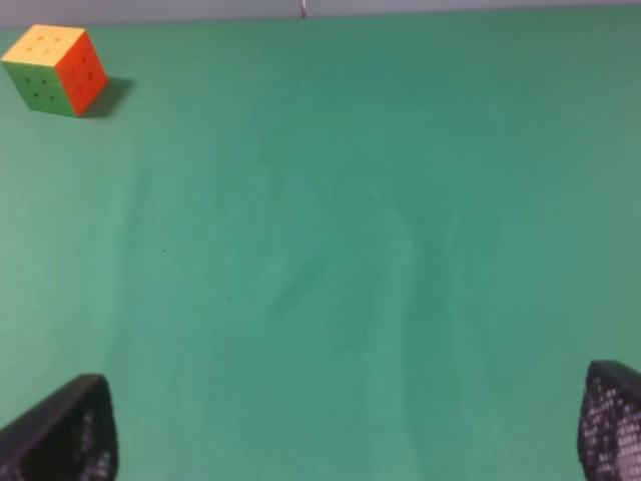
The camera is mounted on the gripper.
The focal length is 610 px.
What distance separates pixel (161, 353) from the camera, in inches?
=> 15.9
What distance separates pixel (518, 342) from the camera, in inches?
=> 15.6
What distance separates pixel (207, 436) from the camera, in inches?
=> 14.5
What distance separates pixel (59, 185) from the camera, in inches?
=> 20.2
